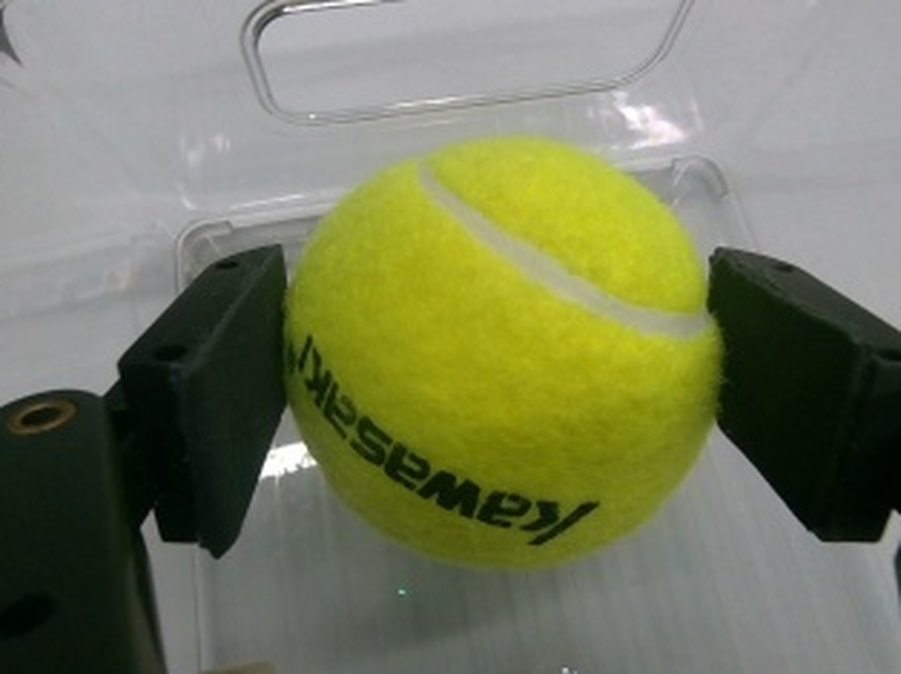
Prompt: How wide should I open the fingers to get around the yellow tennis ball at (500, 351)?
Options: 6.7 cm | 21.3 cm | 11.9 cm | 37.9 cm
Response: 6.7 cm

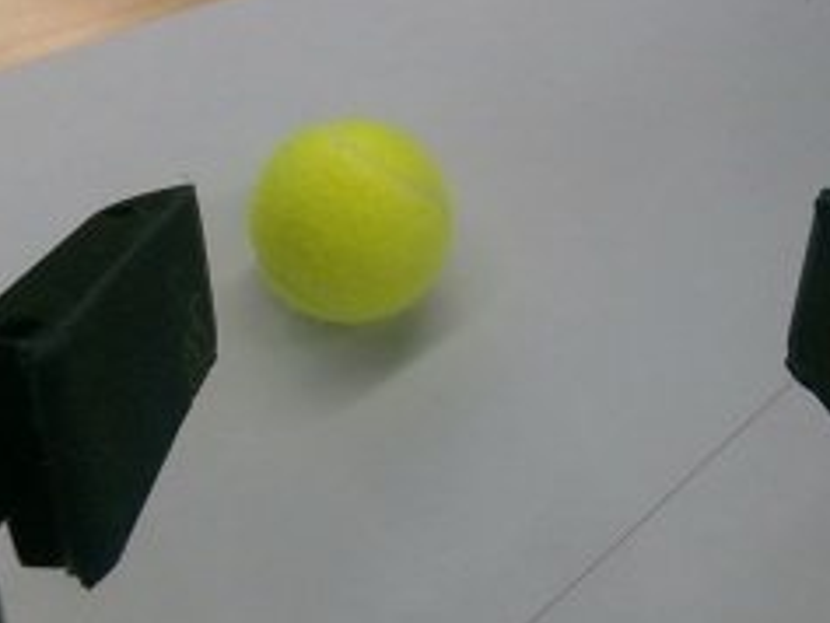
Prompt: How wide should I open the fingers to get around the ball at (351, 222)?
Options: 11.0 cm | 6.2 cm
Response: 6.2 cm

